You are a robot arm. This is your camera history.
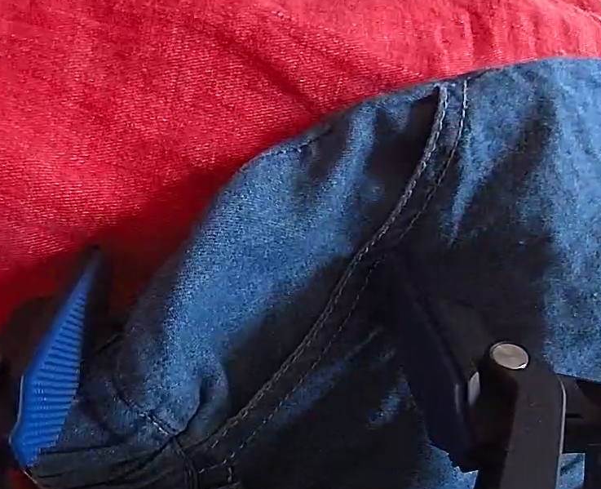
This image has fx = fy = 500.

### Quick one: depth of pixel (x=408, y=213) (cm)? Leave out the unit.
10.1

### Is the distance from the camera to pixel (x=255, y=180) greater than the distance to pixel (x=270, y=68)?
no

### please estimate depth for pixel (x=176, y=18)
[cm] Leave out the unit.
11.4

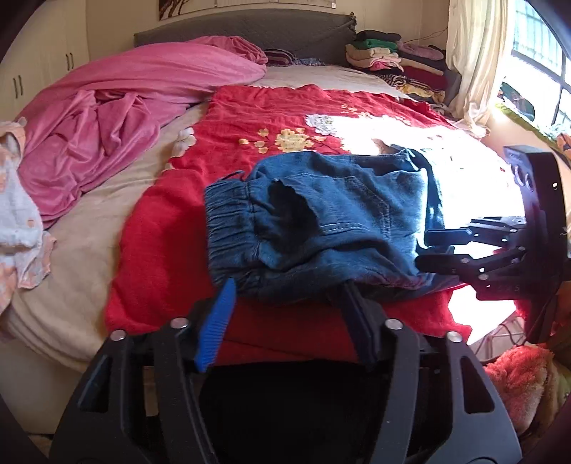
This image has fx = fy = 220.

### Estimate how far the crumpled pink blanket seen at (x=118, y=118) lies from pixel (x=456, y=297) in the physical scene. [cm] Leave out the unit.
64.4

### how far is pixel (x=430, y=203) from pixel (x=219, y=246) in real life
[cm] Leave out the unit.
23.9

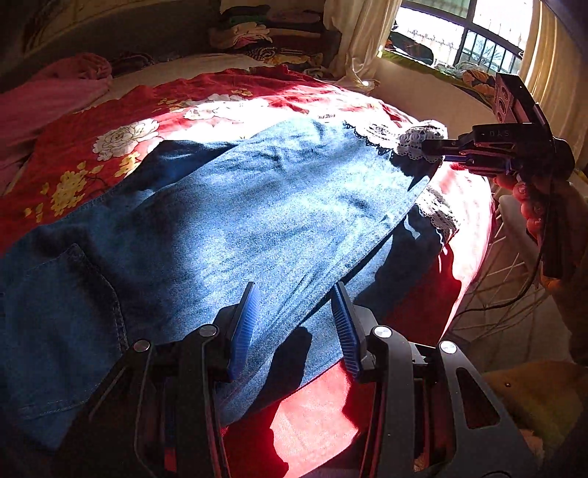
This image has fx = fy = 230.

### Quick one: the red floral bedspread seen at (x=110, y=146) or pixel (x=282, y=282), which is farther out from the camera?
red floral bedspread seen at (x=110, y=146)

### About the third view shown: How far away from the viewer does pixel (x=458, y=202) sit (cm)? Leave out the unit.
25.5

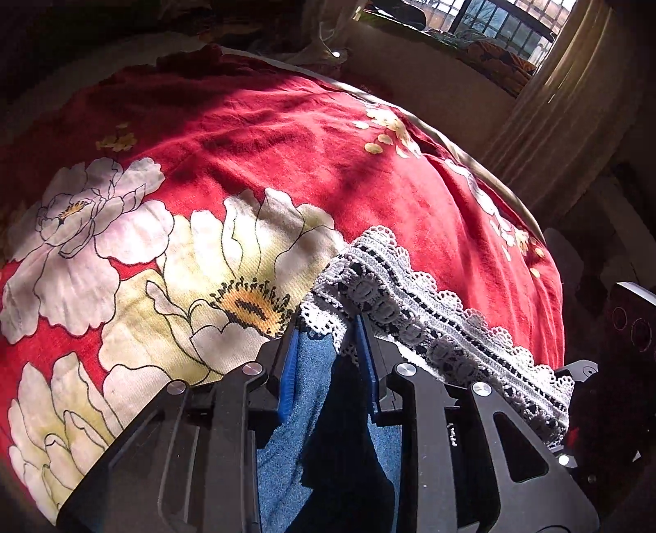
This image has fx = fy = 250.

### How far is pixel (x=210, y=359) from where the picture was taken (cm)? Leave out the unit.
9.6

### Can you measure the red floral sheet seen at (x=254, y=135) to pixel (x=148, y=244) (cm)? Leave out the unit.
11.8

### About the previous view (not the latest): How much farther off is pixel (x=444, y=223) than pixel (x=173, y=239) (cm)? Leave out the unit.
8.5

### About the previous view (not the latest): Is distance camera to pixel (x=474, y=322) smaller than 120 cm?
yes

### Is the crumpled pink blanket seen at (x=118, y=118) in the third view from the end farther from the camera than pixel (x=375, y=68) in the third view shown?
no

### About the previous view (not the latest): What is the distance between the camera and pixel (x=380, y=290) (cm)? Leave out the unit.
15.3

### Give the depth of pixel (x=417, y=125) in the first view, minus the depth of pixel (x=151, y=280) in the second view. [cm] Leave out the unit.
-6.2

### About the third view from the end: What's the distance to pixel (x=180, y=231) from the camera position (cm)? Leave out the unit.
20.1

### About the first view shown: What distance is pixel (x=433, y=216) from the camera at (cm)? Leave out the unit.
10.0

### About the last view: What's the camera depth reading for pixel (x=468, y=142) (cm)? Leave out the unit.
118.8

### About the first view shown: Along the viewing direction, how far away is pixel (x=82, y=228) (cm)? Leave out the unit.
10.6

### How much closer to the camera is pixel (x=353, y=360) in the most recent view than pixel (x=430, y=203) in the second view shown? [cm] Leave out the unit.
12.0

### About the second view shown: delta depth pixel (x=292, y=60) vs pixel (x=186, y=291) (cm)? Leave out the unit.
127.4

